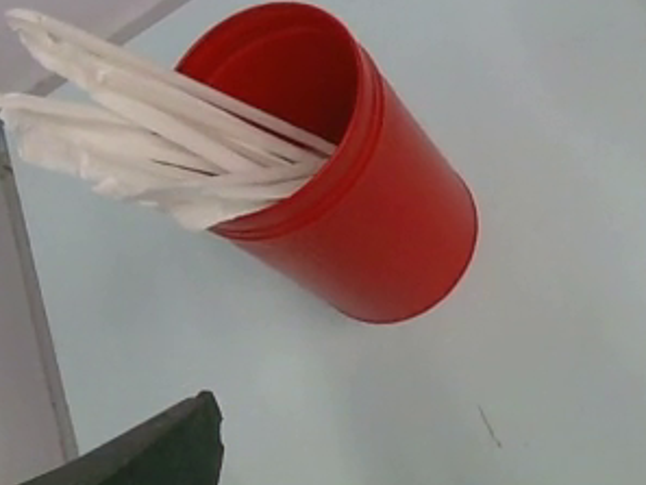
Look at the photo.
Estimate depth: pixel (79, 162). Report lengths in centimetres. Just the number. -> 35.8
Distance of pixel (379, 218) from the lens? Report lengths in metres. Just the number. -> 0.392
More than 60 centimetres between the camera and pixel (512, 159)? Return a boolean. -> false
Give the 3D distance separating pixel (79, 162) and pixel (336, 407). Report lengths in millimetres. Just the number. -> 206
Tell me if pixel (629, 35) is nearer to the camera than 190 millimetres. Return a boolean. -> false
